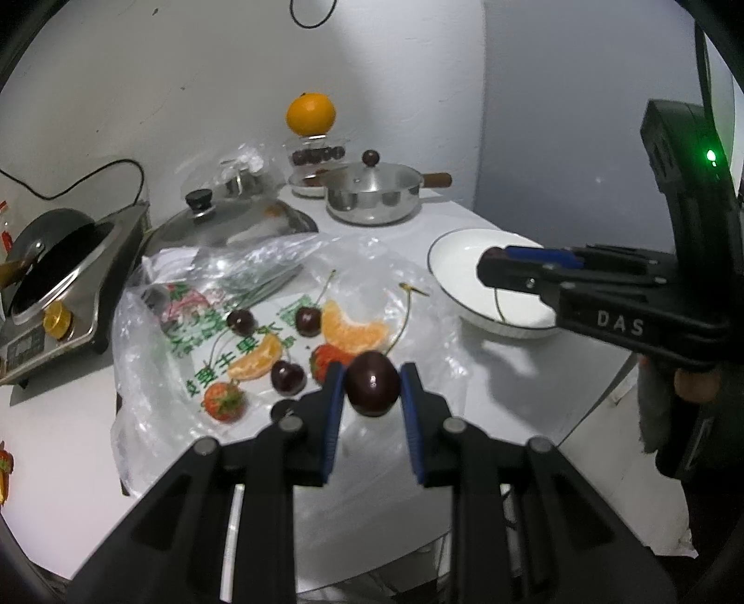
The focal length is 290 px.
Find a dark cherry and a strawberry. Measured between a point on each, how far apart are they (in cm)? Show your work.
Dark cherry: at (370, 378), depth: about 10.8 cm
Strawberry: at (223, 401), depth: about 18.0 cm
Gap across the image: about 11.6 cm
Depth gap = 18.0 - 10.8 = 7.2 cm
Straight-line distance = sqrt(gap across the image^2 + depth gap^2) = sqrt(11.6^2 + 7.2^2) = 13.7 cm
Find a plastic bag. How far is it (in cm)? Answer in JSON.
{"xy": [182, 288], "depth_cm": 24.1}
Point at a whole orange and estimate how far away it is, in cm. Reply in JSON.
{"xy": [311, 114], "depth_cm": 42.3}
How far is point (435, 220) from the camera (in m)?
0.450
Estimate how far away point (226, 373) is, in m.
0.229
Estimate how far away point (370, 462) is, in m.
0.171
